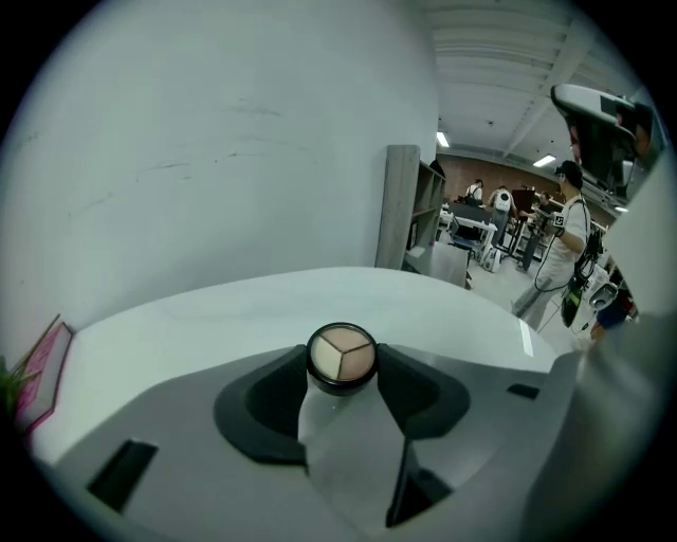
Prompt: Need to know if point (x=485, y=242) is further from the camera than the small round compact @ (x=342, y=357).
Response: yes

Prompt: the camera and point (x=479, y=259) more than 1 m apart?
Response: yes

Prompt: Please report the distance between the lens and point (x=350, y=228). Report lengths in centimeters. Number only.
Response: 54.0

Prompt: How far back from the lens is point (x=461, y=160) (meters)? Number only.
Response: 3.561

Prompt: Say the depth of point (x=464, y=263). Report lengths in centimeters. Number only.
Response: 98.9

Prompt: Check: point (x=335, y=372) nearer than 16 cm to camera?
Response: yes

